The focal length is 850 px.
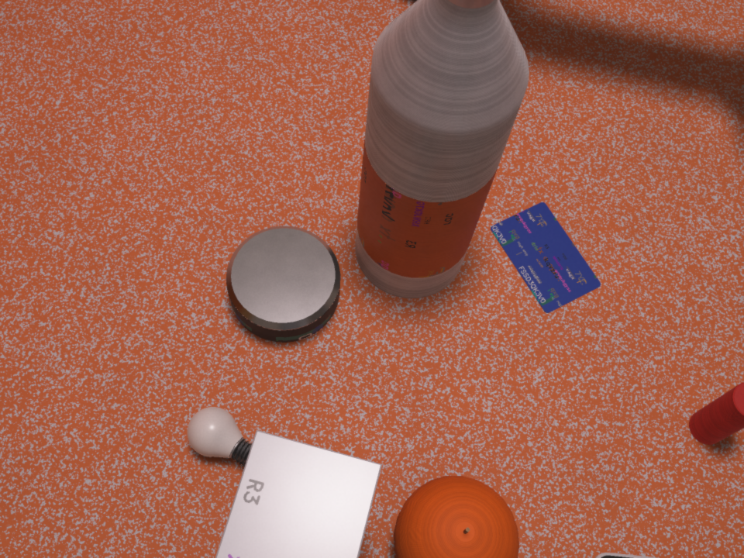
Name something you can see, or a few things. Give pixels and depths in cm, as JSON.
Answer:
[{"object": "can", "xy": [284, 284], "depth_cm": 63.0}]

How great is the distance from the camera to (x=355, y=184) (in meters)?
0.71

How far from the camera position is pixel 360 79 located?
0.75 meters

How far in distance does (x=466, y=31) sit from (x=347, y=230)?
0.29 m

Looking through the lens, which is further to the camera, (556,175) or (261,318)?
(556,175)

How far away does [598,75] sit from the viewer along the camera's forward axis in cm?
76.8

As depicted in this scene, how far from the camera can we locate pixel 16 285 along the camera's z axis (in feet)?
2.15

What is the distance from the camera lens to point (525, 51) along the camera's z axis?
774 mm

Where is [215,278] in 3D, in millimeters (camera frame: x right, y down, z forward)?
(-122, 0, 666)

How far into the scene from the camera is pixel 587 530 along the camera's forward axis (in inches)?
23.82

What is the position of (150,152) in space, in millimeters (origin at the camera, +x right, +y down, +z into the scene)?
(-184, -105, 709)

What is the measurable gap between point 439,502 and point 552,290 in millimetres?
218

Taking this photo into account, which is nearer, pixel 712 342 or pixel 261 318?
pixel 261 318

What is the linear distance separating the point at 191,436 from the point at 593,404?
29.6 centimetres

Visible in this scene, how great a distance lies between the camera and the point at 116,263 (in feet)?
2.19

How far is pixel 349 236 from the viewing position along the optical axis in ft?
2.26

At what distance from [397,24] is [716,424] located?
1.181 feet

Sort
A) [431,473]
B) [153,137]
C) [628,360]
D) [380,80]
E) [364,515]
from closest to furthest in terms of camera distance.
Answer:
[364,515], [380,80], [431,473], [628,360], [153,137]
